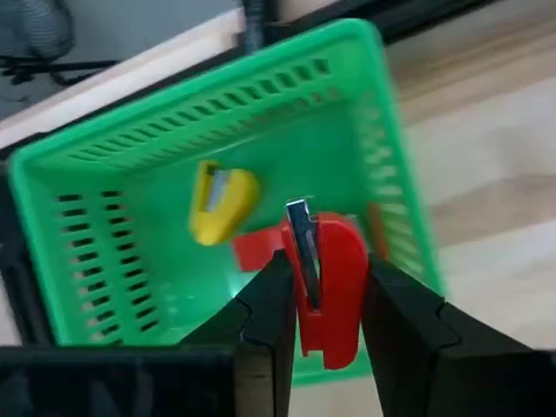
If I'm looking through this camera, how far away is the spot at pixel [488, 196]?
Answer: 0.160 m.
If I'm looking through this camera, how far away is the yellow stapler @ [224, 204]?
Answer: 0.173 m.
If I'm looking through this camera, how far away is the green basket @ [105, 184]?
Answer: 0.191 m.
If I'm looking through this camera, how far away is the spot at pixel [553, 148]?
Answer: 0.151 m.
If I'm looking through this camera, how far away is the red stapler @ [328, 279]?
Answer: 0.094 m.
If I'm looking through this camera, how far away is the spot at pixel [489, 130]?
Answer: 0.158 m.
